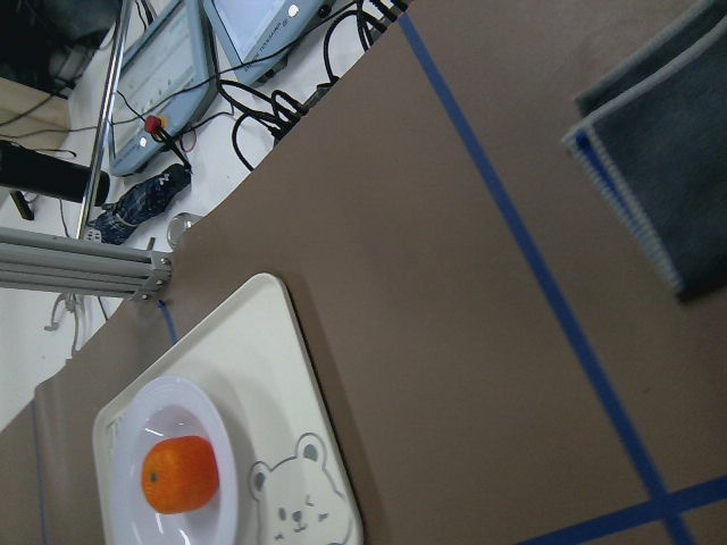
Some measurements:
i need the depth for the point at 707,313
[inches]
Maybe 11.0 inches.

Give the depth of the point at 546,407 relative to the camera. [inches]
I'd say 12.8 inches.

What's the distance to the point at 492,207 from the camera position (inches)?
Maybe 14.4 inches.

Tell me: the point at 529,295 or the point at 172,198, which is nearer the camera?
The point at 529,295 is in front.

